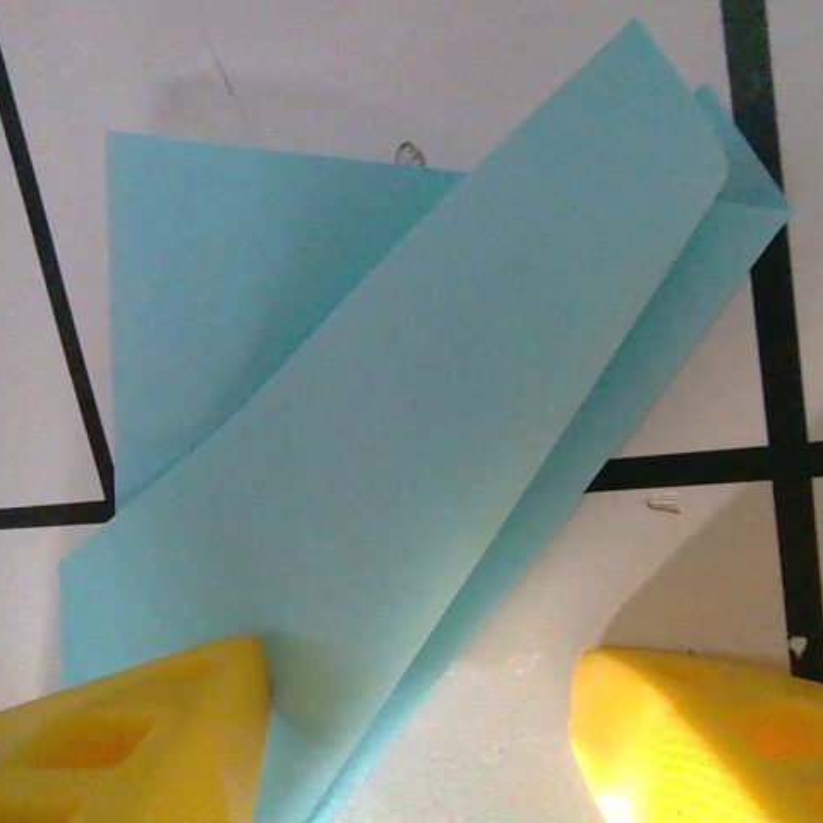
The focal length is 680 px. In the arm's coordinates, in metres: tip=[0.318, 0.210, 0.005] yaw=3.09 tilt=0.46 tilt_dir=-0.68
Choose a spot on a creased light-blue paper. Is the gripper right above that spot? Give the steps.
Creased light-blue paper: pixel (335, 515)
Spot straight below the gripper: (433, 665)
Gap right in the image ≈ -0.011 m
Gap up in the image ≈ 0.022 m
Image right, in the arm's axes = (cos(yaw), sin(yaw)) = (cos(3.09), sin(3.09)) = (-0.999, 0.052)
Image up, in the arm's axes = (-sin(yaw), cos(yaw)) = (-0.052, -0.999)
Move = gap right * image right + gap up * image up = -0.011 * (-0.999, 0.052) + 0.022 * (-0.052, -0.999) = (0.010, -0.023) m
Target = tip + move = (0.318, 0.210) + (0.010, -0.023) = (0.328, 0.187) m
Length of the move = sqrt(0.010^2 + (-0.023)^2) = 0.025 m
Lined up (within 0.02 m)? 0.025 >= 0.02, so no
